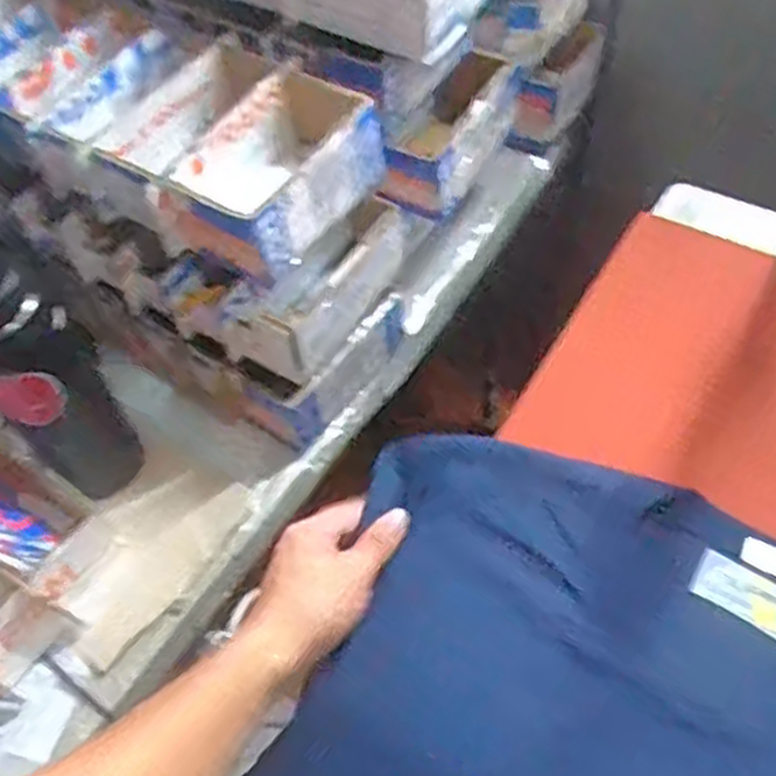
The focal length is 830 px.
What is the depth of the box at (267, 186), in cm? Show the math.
Opposite edges: (200, 250), (358, 92)
Real span ~ 17.4 cm
Apparent span = sqrt((358 - 200)**2 + (250 - 92)**2) = 223 px
Distance = focal length * real span / apparent span = 830 * 17.4 / 223 = 64.8 cm
